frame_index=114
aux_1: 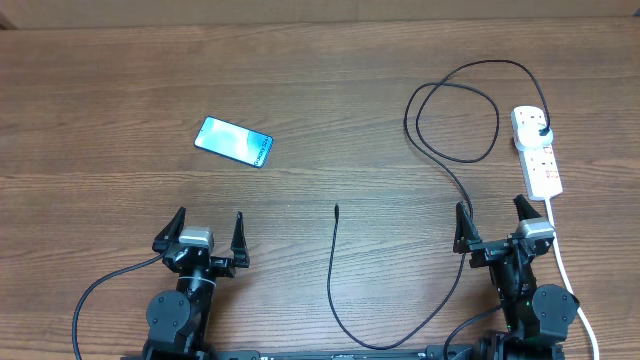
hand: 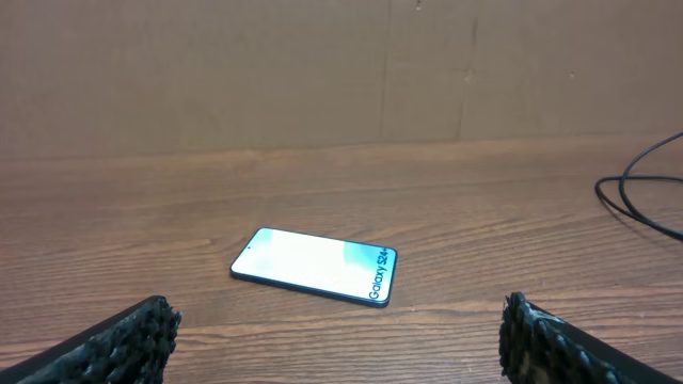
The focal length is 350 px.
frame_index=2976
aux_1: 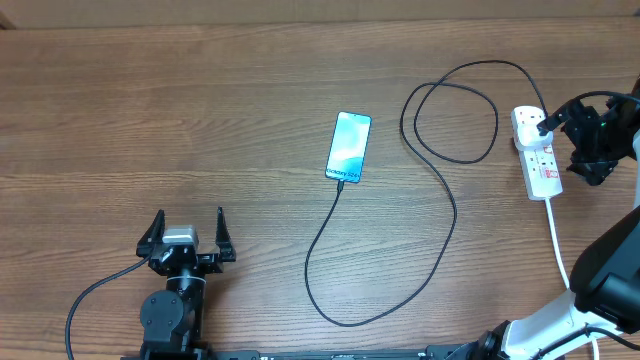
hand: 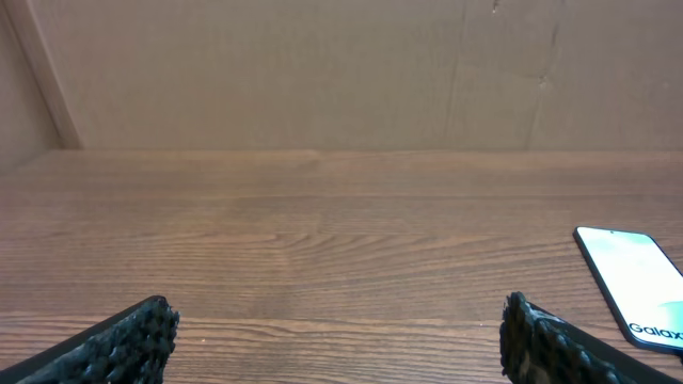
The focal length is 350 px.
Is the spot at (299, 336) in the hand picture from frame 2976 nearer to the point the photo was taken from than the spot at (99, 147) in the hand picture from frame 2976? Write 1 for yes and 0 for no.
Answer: 1
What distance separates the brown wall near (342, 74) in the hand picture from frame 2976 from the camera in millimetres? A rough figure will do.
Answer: 564
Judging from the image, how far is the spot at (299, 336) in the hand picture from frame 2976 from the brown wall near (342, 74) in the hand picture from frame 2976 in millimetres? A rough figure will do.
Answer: 420
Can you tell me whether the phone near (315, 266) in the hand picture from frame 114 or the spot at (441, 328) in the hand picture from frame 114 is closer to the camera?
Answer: spot at (441, 328) in the hand picture from frame 114
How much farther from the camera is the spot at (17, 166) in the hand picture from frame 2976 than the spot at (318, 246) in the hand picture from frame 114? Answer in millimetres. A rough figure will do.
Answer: 215
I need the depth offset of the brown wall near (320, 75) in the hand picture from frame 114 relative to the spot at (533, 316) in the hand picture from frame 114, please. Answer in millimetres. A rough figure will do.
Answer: 488
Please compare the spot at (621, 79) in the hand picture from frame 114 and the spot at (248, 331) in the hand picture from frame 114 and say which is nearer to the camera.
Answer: spot at (248, 331) in the hand picture from frame 114
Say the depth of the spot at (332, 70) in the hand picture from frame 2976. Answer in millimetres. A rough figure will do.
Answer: 562
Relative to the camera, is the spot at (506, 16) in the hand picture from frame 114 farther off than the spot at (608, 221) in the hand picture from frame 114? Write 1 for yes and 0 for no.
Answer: 1
